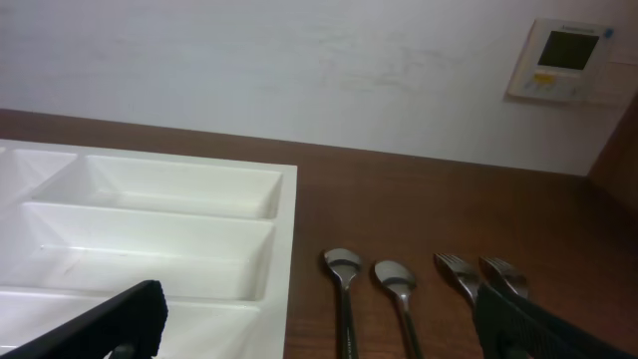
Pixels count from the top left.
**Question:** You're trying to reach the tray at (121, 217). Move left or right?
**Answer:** Left

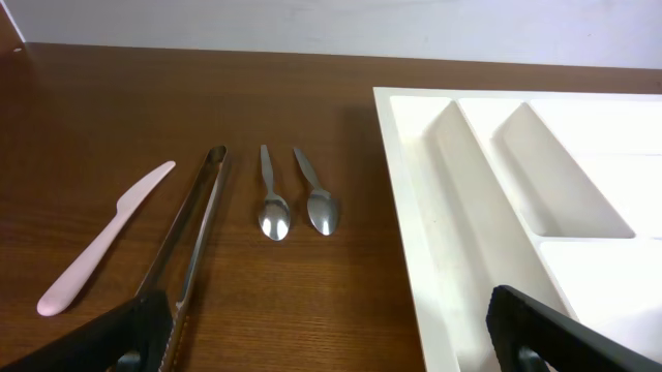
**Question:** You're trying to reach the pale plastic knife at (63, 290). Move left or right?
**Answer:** Left

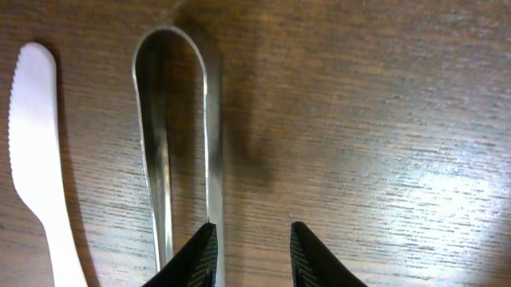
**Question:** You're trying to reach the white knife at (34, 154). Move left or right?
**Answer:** Left

